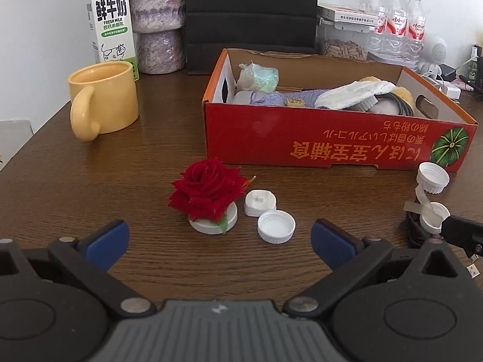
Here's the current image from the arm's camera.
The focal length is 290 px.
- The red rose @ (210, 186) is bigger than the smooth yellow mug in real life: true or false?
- false
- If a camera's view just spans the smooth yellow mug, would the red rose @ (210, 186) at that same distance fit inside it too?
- yes
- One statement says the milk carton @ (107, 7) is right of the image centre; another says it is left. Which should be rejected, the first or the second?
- the first
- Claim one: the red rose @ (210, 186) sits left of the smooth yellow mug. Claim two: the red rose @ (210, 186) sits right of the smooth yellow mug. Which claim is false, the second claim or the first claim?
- the first claim
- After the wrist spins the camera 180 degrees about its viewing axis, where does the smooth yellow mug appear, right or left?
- right
